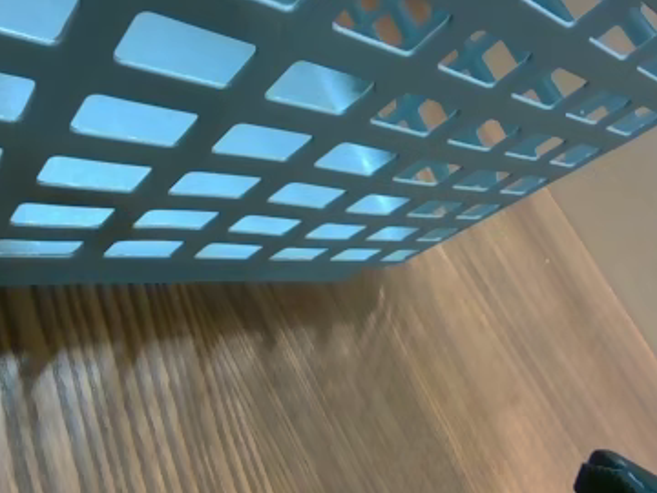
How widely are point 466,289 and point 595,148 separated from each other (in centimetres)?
20.5

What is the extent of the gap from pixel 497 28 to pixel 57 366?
0.596 ft

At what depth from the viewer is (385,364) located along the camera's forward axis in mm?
335

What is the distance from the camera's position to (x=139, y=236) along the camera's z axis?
187 millimetres

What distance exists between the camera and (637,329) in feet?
2.012

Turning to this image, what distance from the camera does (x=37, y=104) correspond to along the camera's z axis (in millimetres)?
114

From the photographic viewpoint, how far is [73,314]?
0.741 feet

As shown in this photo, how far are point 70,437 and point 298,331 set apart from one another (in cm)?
13.1

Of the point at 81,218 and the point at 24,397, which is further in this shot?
the point at 24,397

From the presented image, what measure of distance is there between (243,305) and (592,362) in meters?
0.348

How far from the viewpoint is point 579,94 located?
0.619 feet

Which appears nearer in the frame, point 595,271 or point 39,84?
point 39,84

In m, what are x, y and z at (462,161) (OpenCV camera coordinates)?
(0.045, -0.028, 0.208)

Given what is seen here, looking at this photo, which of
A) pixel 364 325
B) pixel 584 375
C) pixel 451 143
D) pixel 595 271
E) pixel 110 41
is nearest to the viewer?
pixel 110 41

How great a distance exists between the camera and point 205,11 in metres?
0.106

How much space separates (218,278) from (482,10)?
173 millimetres

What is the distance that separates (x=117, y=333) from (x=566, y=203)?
1.801ft

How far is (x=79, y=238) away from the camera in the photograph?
0.572 ft

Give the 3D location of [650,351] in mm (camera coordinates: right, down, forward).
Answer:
(316, 105, 608)

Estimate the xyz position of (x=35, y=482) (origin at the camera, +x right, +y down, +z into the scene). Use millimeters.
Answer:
(-98, 79, 185)

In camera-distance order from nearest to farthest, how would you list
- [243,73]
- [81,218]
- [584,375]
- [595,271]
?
[243,73] → [81,218] → [584,375] → [595,271]

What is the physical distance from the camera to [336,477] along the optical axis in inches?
10.59

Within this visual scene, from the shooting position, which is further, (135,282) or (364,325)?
(364,325)
